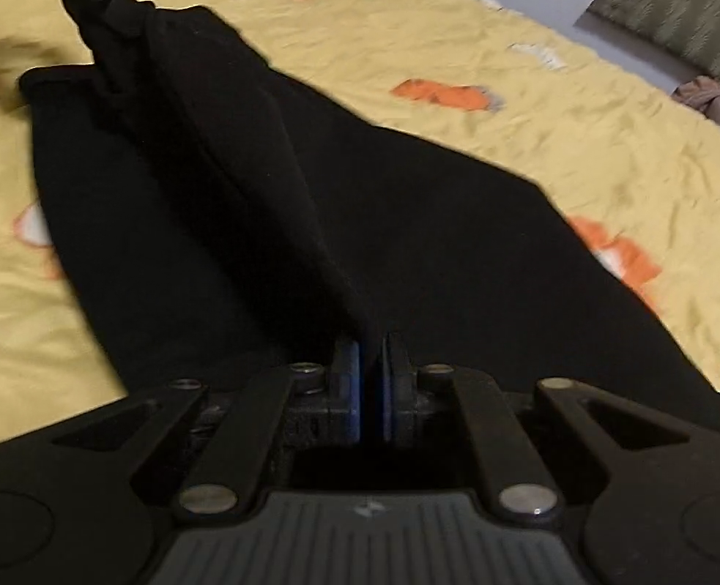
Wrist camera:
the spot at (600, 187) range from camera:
39.3 centimeters
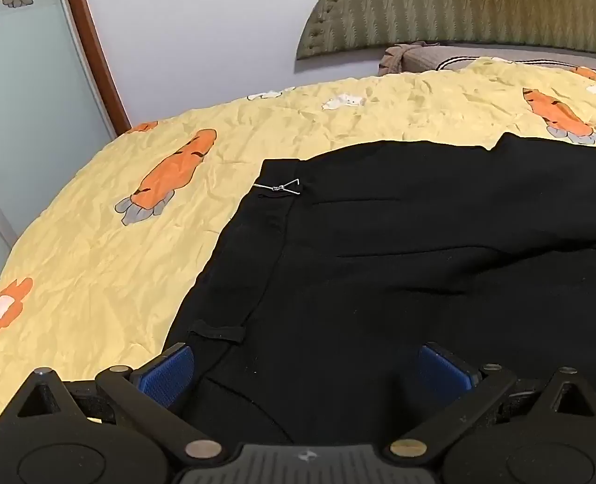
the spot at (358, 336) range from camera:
19.1 centimeters
